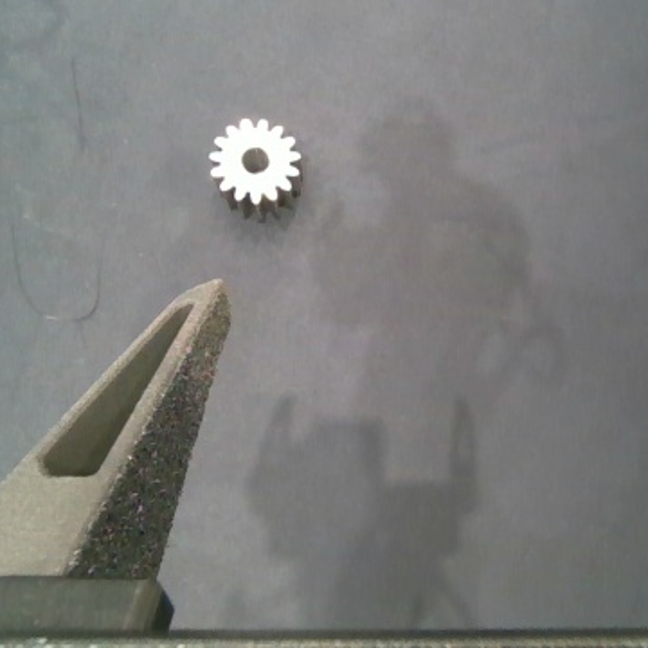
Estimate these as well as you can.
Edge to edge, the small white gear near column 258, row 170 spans 5 centimeters.
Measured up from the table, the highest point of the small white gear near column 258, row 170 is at 3 centimeters.
